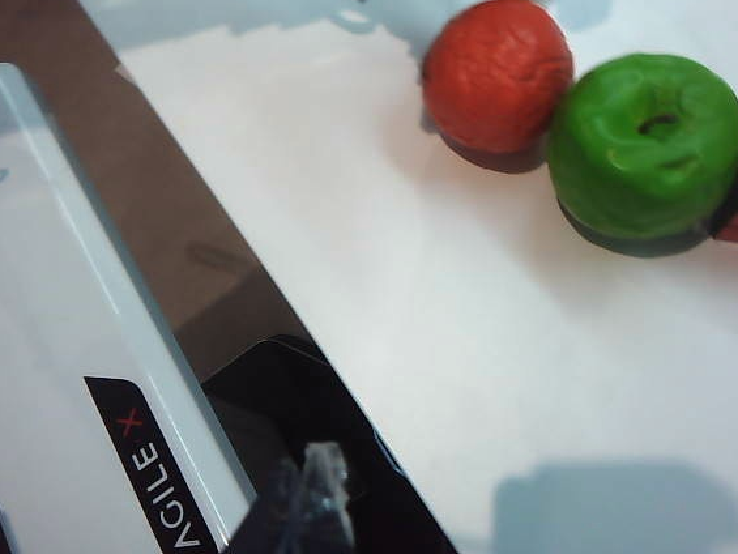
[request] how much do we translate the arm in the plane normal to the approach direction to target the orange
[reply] Along its own axes, the gripper should go toward the orange by 0.068 meters right and 0.007 meters up.
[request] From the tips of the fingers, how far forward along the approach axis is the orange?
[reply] Moving straight along its axis, the tool tip reaches the level of the orange after 0.210 meters.
